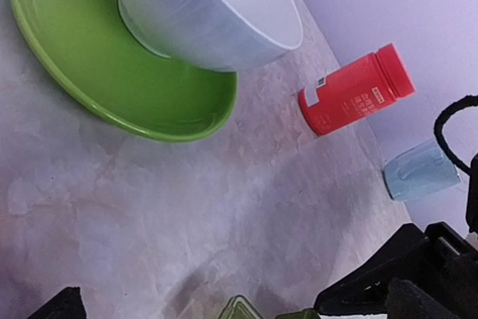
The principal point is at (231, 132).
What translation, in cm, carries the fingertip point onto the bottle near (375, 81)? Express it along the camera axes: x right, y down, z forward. [12.7, -9.6, 20.5]
